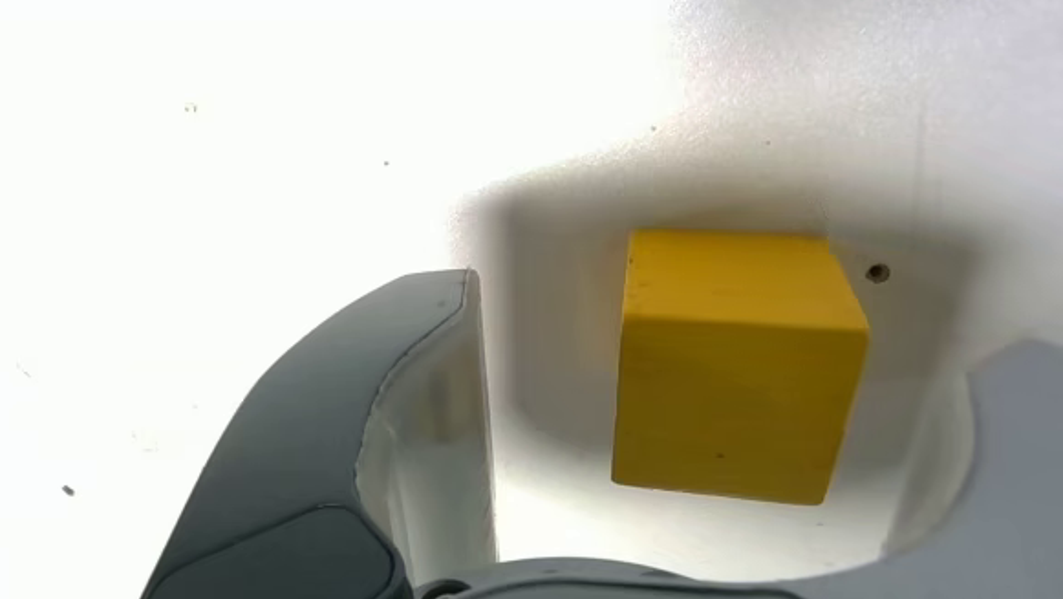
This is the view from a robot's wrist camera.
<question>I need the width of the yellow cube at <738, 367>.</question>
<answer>3.9 cm.</answer>
